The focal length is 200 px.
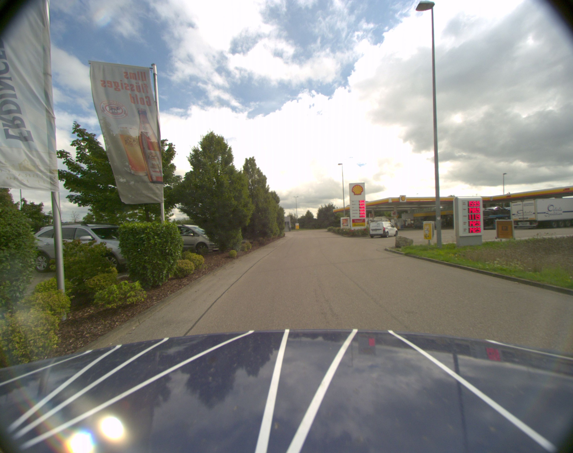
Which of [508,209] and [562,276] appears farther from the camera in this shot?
[508,209]

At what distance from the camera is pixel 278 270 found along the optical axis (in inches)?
305

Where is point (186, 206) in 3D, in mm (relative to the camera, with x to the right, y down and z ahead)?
(-4326, -943, 8597)

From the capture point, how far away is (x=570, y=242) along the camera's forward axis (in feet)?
27.0

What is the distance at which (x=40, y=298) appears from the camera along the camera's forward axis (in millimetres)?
3645

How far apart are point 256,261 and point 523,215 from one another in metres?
38.4

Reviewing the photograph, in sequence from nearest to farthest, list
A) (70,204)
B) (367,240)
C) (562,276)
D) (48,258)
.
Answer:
(48,258)
(562,276)
(70,204)
(367,240)

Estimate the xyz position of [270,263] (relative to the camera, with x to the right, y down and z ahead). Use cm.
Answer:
(-76, 157, 903)

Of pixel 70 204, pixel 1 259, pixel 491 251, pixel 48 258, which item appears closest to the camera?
pixel 1 259

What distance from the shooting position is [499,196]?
36746 millimetres

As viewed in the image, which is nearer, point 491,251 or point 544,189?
point 491,251

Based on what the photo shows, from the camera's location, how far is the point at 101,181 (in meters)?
8.82

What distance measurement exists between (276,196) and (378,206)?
28.8 meters

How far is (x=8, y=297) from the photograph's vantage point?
272 cm

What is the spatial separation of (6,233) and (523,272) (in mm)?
11607

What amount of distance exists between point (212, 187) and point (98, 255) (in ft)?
16.7

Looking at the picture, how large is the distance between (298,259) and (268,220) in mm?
5590

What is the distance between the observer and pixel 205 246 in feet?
37.2

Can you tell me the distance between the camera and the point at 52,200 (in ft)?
11.1

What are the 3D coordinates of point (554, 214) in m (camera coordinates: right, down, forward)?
(35.87, -1.97, 27.04)

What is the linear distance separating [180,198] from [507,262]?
12.5m

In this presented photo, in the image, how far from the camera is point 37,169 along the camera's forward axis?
3204 millimetres

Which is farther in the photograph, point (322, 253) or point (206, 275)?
point (322, 253)
